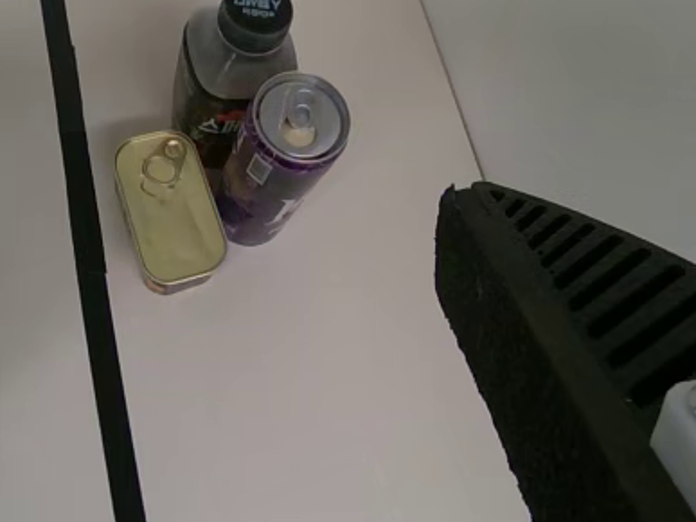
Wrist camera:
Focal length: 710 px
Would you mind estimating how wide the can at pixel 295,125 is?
about 0.049m
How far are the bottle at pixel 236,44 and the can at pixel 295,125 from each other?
about 0.057m
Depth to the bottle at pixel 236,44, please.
about 0.393m
